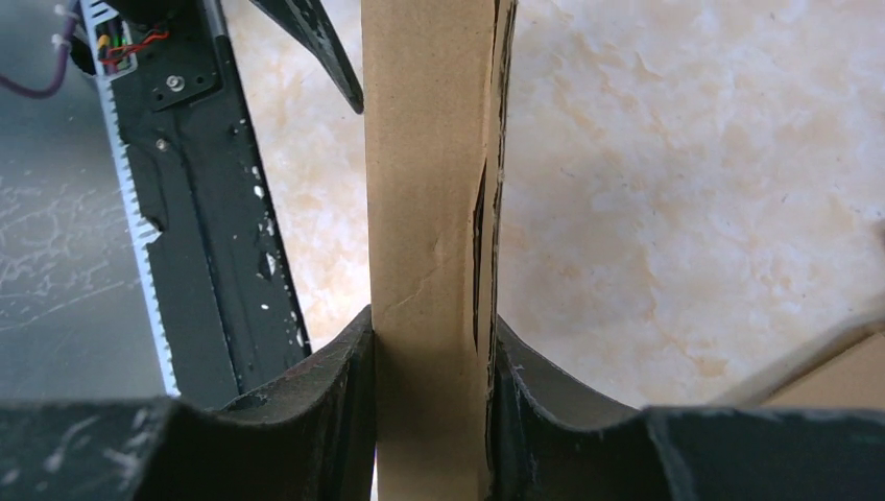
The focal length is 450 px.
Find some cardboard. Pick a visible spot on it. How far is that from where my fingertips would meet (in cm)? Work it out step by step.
Where the fingertips would meet: pixel (430, 316), depth ≈ 14.9 cm
Cardboard: pixel (434, 42), depth ≈ 9.7 cm
Forward = object depth − fingertip depth = 9.7 − 14.9 = -5.2 cm
Right of the fingertips ≈ 0.2 cm
Down from the fingertips ≈ -6.6 cm
Straight-line distance = √(forward² + right² + down²) = √((-5.2)² + 0.2² + (-6.6)²) = 8.4 cm
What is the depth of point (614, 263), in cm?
32.2
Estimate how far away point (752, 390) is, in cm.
30.0
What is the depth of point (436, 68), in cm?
9.8
